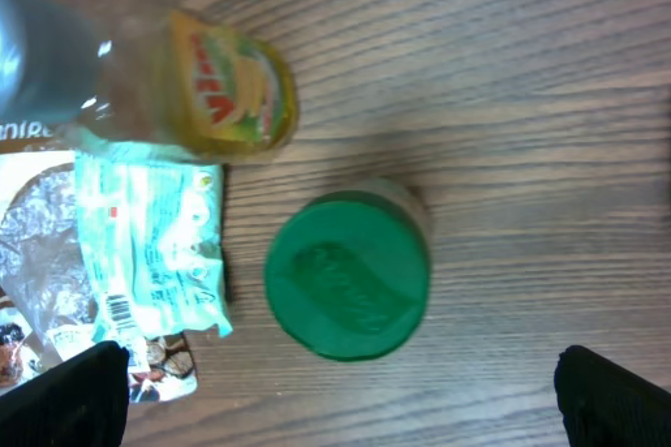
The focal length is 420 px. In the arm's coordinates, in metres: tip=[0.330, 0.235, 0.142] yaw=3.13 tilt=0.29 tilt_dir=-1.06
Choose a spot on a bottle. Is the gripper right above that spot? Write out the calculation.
Bottle: pixel (73, 55)
Going straight down, the gripper lands at: (380, 272)
Gap right in the picture ≈ -0.067 m
Gap up in the picture ≈ 0.069 m
Picture right, in the arm's axes = (cos(yaw), sin(yaw)) = (cos(3.13), sin(3.13)) = (-1.000, 0.012)
Picture up, in the arm's axes = (-sin(yaw), cos(yaw)) = (-0.012, -1.000)
Move = gap right × picture right + gap up × picture up = -0.067 × (-1.000, 0.012) + 0.069 × (-0.012, -1.000) = (0.066, -0.070) m
Goal = tip + move = (0.330, 0.235) + (0.066, -0.070) = (0.396, 0.165) m
Distance to move = √(0.066² + (-0.070)²) = 0.096 m
Lined up (within 0.02 m)? 0.096 ≥ 0.02, so no
